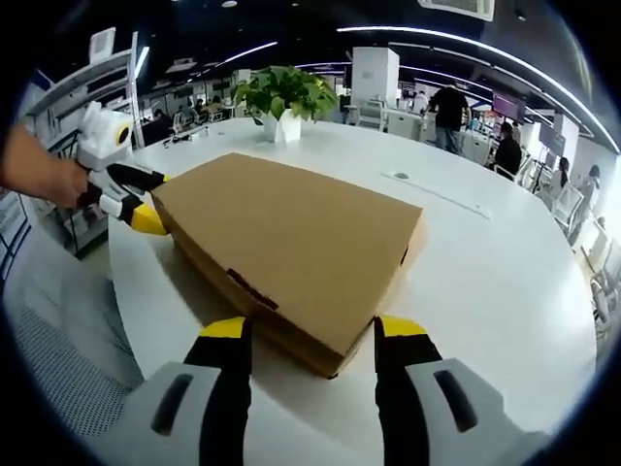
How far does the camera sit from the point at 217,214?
15.9 centimetres

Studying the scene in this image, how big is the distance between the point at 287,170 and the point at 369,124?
10.739ft

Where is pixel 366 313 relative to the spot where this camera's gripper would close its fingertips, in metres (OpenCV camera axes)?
(0.016, -0.013, -0.034)

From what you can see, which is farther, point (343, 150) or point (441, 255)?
point (343, 150)

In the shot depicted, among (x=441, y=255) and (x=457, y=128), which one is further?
(x=457, y=128)

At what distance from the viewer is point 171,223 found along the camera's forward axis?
172 mm

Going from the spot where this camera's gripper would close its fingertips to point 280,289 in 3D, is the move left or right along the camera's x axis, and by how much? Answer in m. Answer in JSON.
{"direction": "left", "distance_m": 0.027}

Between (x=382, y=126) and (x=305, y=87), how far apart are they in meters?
2.777

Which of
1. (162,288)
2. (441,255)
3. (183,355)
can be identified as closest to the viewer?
(183,355)

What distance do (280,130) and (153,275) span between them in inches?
24.61

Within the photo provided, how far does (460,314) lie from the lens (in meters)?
0.172

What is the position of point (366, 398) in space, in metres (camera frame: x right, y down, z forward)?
(0.045, 0.137, 0.119)

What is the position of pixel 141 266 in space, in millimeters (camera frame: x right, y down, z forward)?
(-254, 56, 224)

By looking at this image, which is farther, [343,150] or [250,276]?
[343,150]

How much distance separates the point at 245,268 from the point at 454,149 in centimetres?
297.7

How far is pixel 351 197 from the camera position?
0.181m

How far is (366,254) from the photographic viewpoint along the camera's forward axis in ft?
0.412

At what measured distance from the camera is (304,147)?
0.648 metres

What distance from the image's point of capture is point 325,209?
16.6 cm

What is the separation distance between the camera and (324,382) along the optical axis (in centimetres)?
13.3

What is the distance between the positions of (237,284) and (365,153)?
605 millimetres

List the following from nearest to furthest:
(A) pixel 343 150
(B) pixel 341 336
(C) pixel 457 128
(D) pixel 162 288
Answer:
(B) pixel 341 336 < (D) pixel 162 288 < (A) pixel 343 150 < (C) pixel 457 128

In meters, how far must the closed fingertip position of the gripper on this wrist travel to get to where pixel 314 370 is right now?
0.066

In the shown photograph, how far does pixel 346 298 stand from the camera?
10.1 centimetres

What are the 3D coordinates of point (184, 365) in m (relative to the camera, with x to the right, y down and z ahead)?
(-0.050, 0.054, 0.056)

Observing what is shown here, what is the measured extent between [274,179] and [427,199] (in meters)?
0.332

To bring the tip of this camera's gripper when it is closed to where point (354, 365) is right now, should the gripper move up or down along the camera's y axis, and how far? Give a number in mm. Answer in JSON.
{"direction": "down", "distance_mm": 62}
